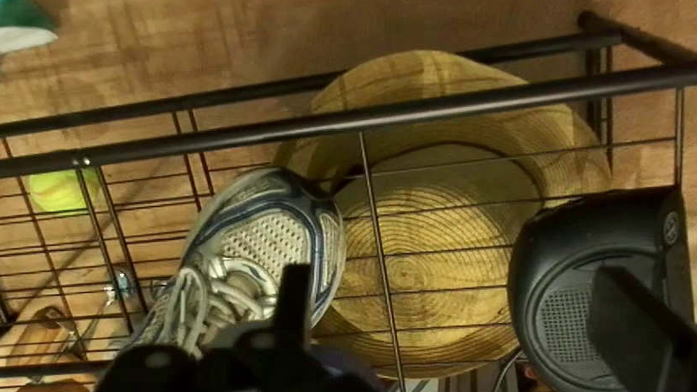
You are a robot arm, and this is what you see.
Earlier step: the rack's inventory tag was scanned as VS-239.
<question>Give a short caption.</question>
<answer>Items around a black wire rack</answer>
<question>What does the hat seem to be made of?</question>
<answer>It seems to be made of woven straw.</answer>
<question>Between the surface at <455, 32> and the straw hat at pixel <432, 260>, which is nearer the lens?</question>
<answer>The straw hat at pixel <432, 260> sits closer.</answer>
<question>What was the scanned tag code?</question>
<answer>VS-239</answer>
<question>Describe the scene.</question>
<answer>A black wire rack stands over a brown floor, with a sneaker, a woven hat and a black device with a mesh grille in view. A yellow-green ball is at the left, and dark gripper parts show along the bottom edge.</answer>
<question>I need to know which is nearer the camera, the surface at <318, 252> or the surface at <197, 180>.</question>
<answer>The surface at <318, 252> sits closer.</answer>
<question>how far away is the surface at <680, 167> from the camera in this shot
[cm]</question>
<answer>I'd say 37.9 centimetres.</answer>
